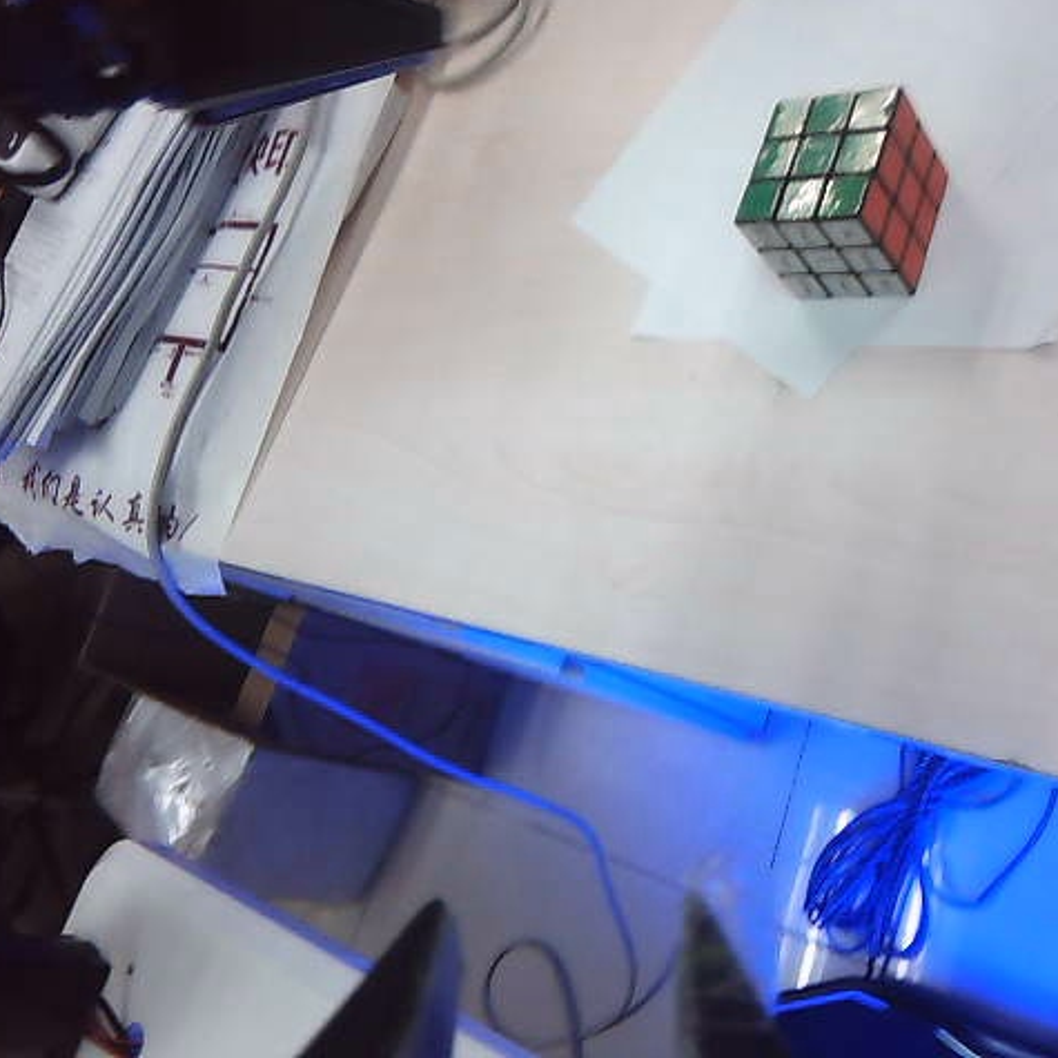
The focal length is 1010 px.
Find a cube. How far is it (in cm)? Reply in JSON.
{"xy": [838, 210], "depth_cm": 38.1}
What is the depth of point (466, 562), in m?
0.512
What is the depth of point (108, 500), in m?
0.706
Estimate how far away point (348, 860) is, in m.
1.495
